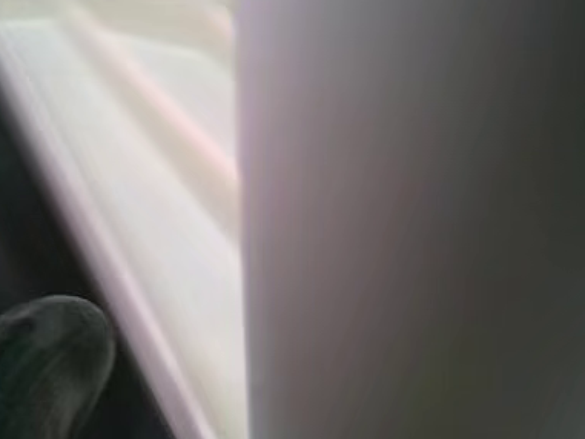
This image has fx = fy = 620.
How far is the spot at pixel (421,232) located from the leg at pixel (472,254)? Give it in centimeters.
Answer:
0.6 centimetres
Estimate how far the spot at pixel (559,195) lies from the spot at pixel (366,180) in the physical scene. Give it in centimeters.
Answer:
2.0 centimetres
From the camera's point of view, is the spot at pixel (6,372) more than 10 centimetres away? Write 1 for yes and 0 for no.
Answer:
0
Give me the range from the camera to the leg at pixel (472,254). Give it in centimeters.
Answer:
6.5 centimetres
